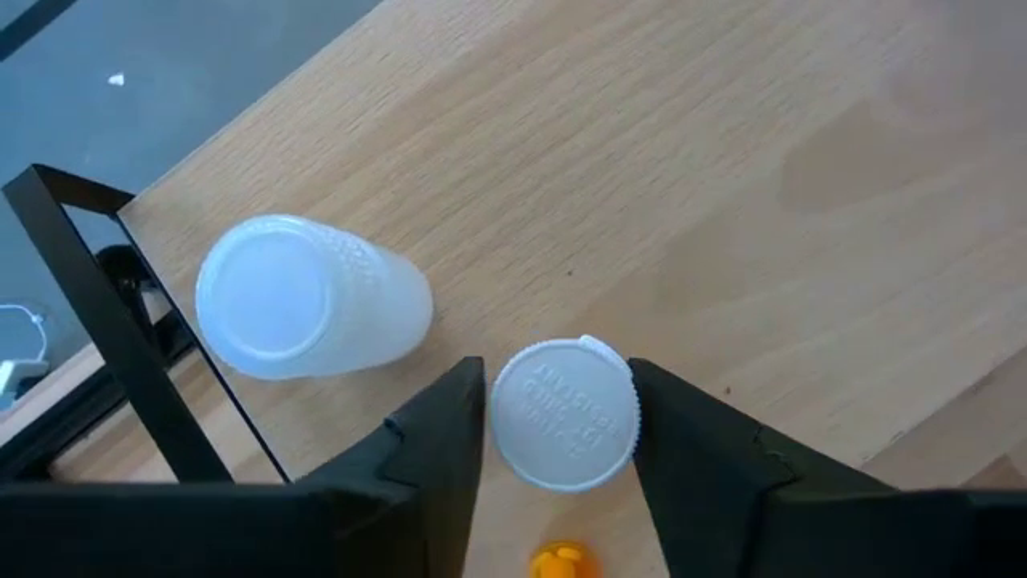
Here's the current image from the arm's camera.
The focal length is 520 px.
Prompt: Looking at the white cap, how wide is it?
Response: 2.6 centimetres.

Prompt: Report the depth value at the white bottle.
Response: 9.7 centimetres.

